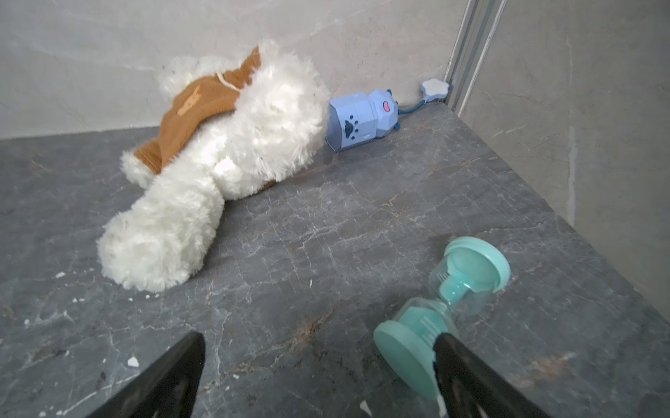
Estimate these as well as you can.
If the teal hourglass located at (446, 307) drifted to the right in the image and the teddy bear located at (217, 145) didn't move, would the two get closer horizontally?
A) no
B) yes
A
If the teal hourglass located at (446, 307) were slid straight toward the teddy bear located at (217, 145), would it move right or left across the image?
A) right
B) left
B
